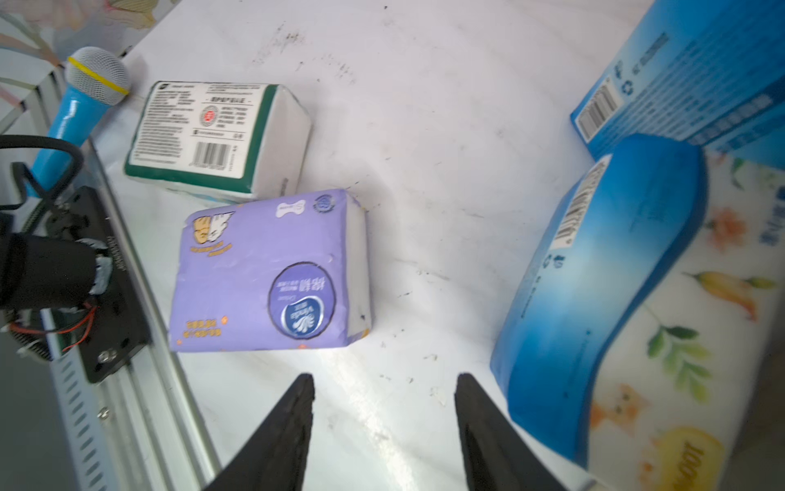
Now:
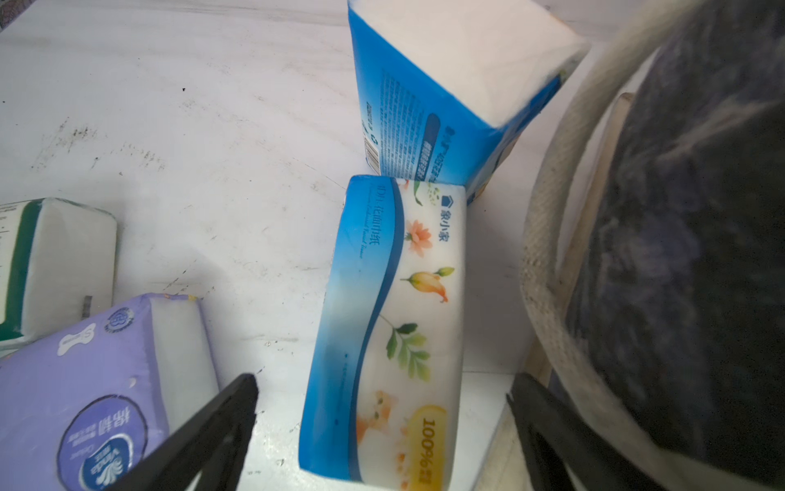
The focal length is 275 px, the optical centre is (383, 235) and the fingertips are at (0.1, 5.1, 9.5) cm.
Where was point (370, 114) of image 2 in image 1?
[654, 51]
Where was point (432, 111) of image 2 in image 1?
out of view
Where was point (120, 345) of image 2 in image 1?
[323, 225]
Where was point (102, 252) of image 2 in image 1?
[298, 145]
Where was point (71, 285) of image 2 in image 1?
[279, 165]
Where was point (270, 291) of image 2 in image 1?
[431, 224]
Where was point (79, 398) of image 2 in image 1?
[288, 255]
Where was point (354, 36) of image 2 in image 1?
out of view
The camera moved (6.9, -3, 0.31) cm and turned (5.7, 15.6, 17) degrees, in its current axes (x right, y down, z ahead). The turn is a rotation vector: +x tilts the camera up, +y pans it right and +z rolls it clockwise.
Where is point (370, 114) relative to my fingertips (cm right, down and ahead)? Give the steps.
In image 1: (654, 51)
Lens distortion: small
With the camera's turn undone = (654, 51) rotated by (-5.7, -15.6, -17) degrees = (481, 68)
Disparity in x = 481 - 370 = 111 px
Pixels from centre = 481 - 383 = 98 px
Depth = (focal length * move right - pixels from centre * move ahead) / disparity = (275 * 6.9 - 98 * 0.31) / 111 = (1897.5 - 30.38) / 111 = 1867.12 / 111 = 16.8 cm
Right of the camera ~ -0.8 cm
Down from the camera ~ -6.9 cm
From the fingertips = (right, down, depth) - fingertips = (-0.8, -6.9, 16.8) - (0.1, 5.1, 9.5) = (-0.9, -12.0, 7.3) cm
Between the fingers? no
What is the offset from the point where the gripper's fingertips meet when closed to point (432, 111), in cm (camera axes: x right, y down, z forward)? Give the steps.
In image 1: out of view, so can't triangulate
Depth by eye ~ 12.3 cm
Right of the camera ~ 2.2 cm
Down from the camera ~ -5.2 cm
From the fingertips = (right, down, depth) - fingertips = (2.2, -5.2, 12.3) - (0.1, 5.1, 9.5) = (2.1, -10.3, 2.8) cm
Between the fingers? no
